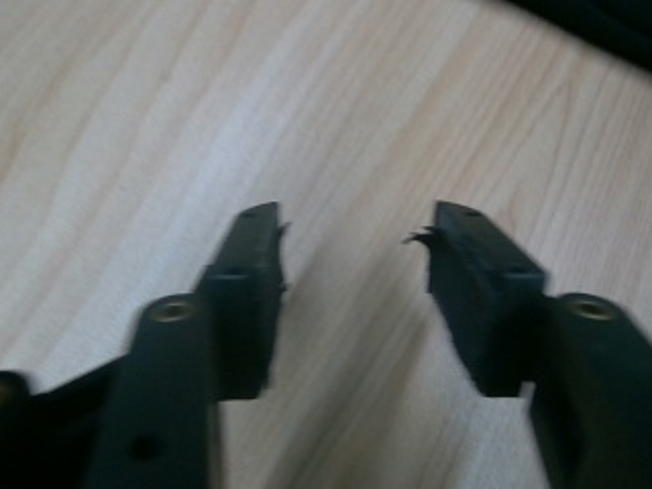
- Where along the depth axis is the surface at x=494, y=62, counting from the camera?
(a) 9.2 cm
(b) 14.8 cm
- (b) 14.8 cm
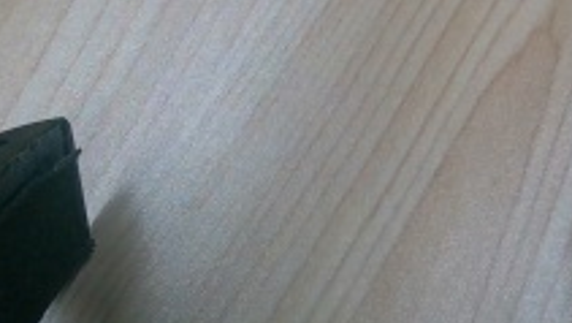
- Where along the depth axis is the surface at x=169, y=9, counting from the camera?
(a) 36.1 cm
(b) 11.6 cm
(c) 6.6 cm
(d) 20.5 cm
- (b) 11.6 cm
